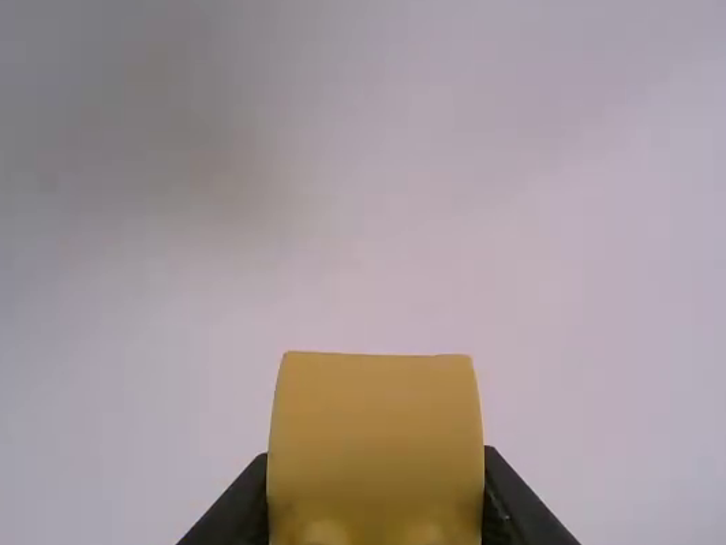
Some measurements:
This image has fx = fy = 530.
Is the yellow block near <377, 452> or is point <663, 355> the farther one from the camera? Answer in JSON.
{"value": "point <663, 355>"}
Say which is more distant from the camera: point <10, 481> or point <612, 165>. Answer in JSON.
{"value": "point <612, 165>"}
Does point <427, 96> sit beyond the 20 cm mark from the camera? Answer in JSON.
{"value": false}
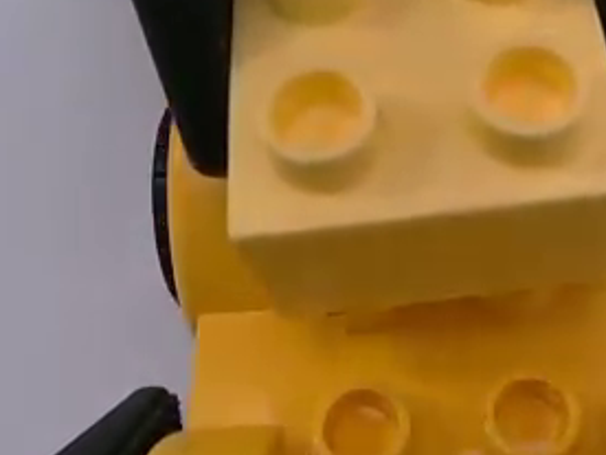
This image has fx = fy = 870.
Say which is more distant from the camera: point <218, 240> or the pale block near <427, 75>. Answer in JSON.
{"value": "point <218, 240>"}
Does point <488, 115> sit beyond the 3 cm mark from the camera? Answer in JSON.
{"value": true}
